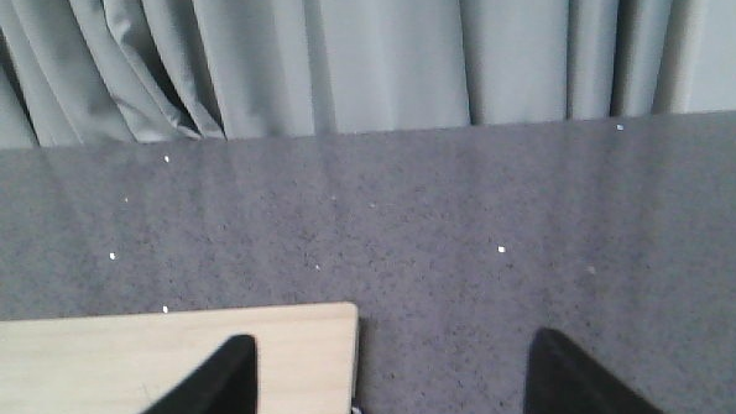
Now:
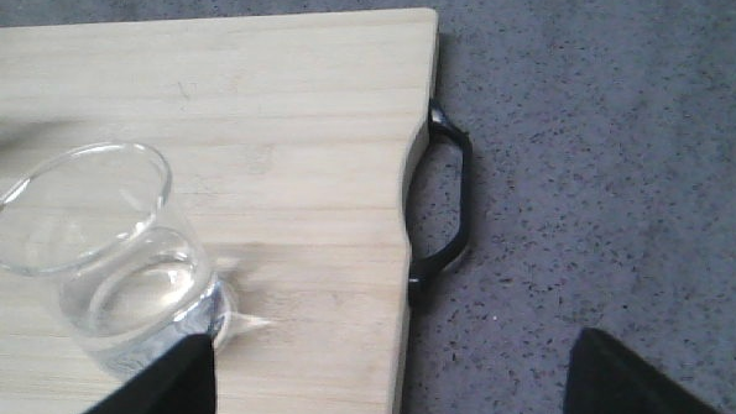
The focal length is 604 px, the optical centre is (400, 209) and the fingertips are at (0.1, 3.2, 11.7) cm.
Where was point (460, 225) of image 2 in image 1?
out of view
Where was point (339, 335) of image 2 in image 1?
out of view
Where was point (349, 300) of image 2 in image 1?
out of view
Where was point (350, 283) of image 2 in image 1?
out of view
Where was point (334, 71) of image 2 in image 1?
[275, 370]
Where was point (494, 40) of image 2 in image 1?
[402, 325]
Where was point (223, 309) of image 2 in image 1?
out of view
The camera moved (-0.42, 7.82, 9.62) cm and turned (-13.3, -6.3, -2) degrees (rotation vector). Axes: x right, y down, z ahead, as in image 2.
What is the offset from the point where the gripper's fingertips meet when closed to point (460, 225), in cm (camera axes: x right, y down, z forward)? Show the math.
In image 1: out of view, so can't triangulate
Depth by eye ~ 23.1 cm
Right of the camera = (x - centre x) * depth / focal length = (460 - 400) * 23.1 / 604 = 2.3 cm
Down from the camera = (y - centre y) * depth / focal length = (225 - 209) * 23.1 / 604 = 0.6 cm
From the fingertips = (right, down, depth) - fingertips = (2.3, 0.6, 23.1) - (0.1, 3.2, 11.7) = (2.2, -2.6, 11.4) cm
Between the fingers? no
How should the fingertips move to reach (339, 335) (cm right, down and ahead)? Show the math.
In image 1: out of view, so can't triangulate
Depth by eye ~ 19.3 cm
Right of the camera = (x - centre x) * depth / focal length = (339 - 400) * 19.3 / 604 = -1.9 cm
Down from the camera = (y - centre y) * depth / focal length = (335 - 209) * 19.3 / 604 = 4.0 cm
From the fingertips = (right, down, depth) - fingertips = (-1.9, 4.0, 19.3) - (0.1, 3.2, 11.7) = (-2.0, 0.8, 7.6) cm
Between the fingers? no
